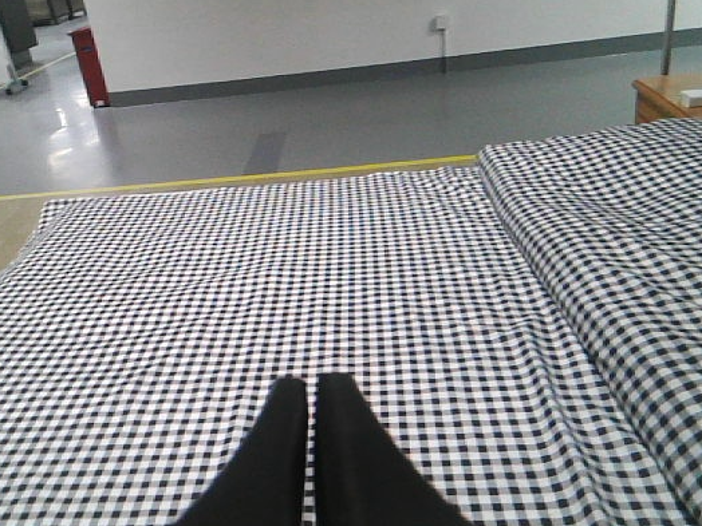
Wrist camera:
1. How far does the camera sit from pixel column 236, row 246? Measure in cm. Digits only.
125.9
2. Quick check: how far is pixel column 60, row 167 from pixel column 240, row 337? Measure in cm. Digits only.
300.7
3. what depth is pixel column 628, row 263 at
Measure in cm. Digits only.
91.8
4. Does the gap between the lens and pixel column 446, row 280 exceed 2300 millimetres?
no
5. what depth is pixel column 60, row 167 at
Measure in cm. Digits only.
355.0
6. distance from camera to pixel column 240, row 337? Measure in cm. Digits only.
97.6
